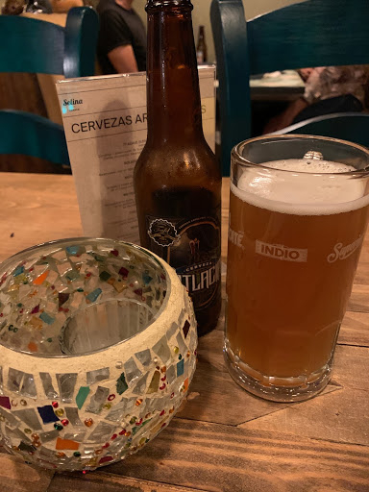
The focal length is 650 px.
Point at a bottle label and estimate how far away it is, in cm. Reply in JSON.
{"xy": [189, 253], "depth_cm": 61.6}
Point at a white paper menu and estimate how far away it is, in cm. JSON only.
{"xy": [114, 144], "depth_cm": 69.8}
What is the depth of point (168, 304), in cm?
49.4
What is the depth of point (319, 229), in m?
0.542
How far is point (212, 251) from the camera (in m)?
0.629
